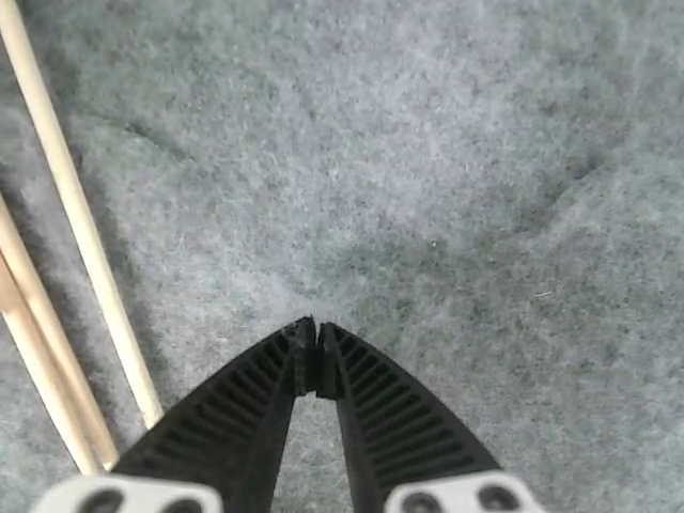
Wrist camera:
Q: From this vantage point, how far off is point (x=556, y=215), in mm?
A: 146
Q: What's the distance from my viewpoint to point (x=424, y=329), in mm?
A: 148
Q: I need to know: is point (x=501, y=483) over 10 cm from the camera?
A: No
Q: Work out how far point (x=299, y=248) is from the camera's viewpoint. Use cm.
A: 14.3
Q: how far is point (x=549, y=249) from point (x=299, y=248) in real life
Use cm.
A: 7.6
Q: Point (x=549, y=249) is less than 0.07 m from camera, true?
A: No
